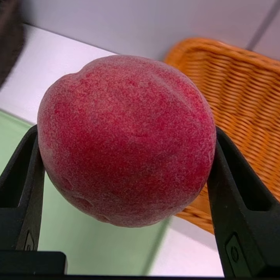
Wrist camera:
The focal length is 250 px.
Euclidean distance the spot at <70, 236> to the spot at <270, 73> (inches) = 12.1
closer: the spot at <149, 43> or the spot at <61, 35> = spot at <149, 43>
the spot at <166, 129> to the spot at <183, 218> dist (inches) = 9.1
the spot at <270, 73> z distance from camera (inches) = 12.3
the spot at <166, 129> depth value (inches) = 3.3
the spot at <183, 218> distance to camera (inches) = 11.5
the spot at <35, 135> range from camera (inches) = 4.1
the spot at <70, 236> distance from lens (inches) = 12.2
